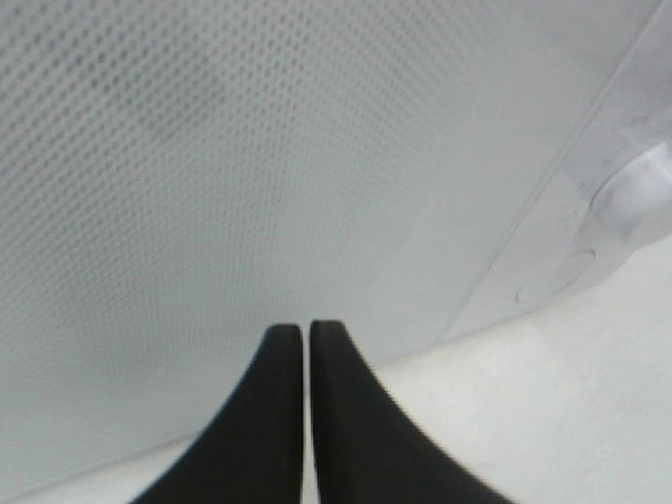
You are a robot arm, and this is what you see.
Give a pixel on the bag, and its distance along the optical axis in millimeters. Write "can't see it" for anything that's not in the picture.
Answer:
can't see it
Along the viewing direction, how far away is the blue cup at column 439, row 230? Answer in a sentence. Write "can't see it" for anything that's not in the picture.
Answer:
can't see it
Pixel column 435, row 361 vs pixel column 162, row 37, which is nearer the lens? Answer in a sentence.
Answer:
Of pixel column 435, row 361 and pixel column 162, row 37, the lower depth value goes to pixel column 162, row 37.
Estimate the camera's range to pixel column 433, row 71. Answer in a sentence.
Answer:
Along the camera's viewing axis, pixel column 433, row 71 is 131 millimetres out.
